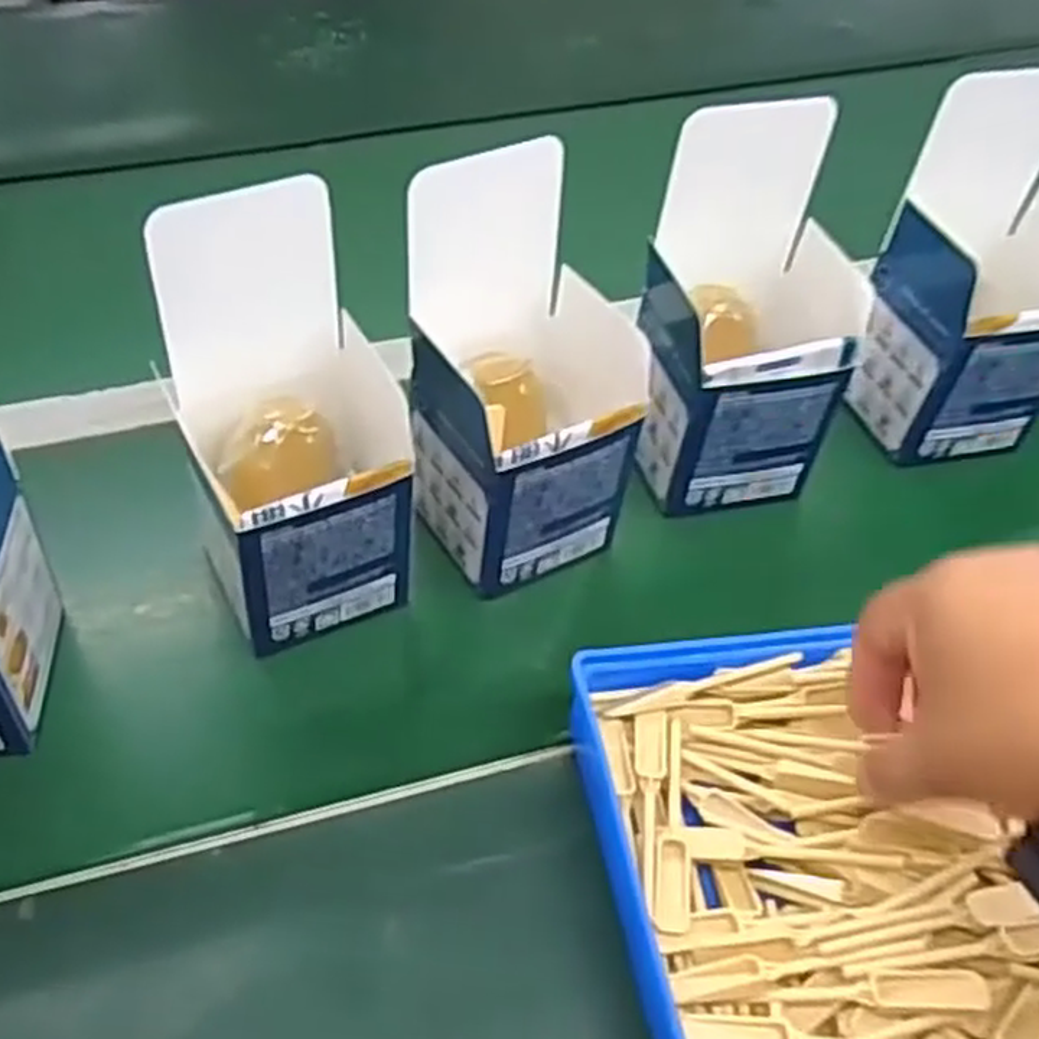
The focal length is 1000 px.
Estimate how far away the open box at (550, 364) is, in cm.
47.2
